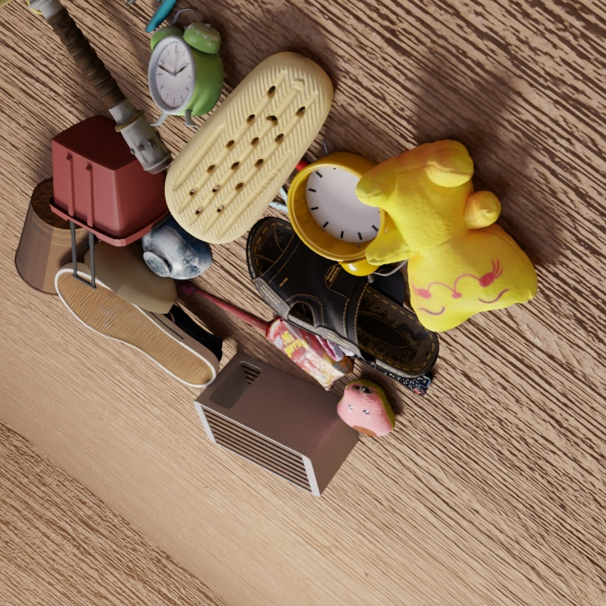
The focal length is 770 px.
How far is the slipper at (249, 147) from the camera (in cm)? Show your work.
Opposite edges: (315, 62), (184, 229)
Actual span parallel to the image plane ≈ 22.9 cm
Apparent span = √((315 − 184)² + (229 − 62)²) = 212 px
Distance = focal length × actual span ÷ apparent span = 770 × 22.9 ÷ 212 = 83.2 cm
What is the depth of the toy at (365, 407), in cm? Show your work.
Opposite edges: (336, 412), (393, 412)
Actual span parallel to the image plane ≈ 8.2 cm
Apparent span = 393 − 336 = 57 px
Distance = focal length × actual span ÷ apparent span = 770 × 8.2 ÷ 57 = 110.8 cm
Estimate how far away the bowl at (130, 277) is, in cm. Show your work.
Opposite edges: (94, 247), (175, 302)
Actual span parallel to the image plane ≈ 14.9 cm
Apparent span = √((175 − 94)² + (302 − 247)²) = 98 px
Distance = focal length × actual span ÷ apparent span = 770 × 14.9 ÷ 98 = 117.1 cm
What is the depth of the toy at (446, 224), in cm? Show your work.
Opposite edges: (393, 157), (475, 314)
Actual span parallel to the image plane ≈ 17.2 cm
Apparent span = √((475 − 393)² + (314 − 157)²) = 177 px
Distance = focal length × actual span ÷ apparent span = 770 × 17.2 ÷ 177 = 74.8 cm
